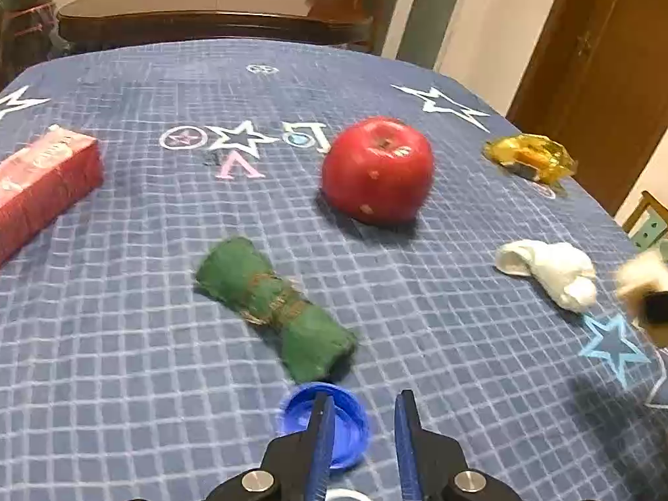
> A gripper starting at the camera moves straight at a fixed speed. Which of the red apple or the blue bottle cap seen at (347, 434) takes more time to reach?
the red apple
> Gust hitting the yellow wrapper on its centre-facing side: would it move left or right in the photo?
right
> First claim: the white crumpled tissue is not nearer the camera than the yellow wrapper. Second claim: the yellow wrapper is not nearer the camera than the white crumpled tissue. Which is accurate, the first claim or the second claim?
the second claim
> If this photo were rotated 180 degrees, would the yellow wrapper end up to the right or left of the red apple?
left
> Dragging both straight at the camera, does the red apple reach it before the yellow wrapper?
yes
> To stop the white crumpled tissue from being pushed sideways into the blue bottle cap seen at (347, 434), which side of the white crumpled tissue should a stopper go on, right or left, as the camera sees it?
left
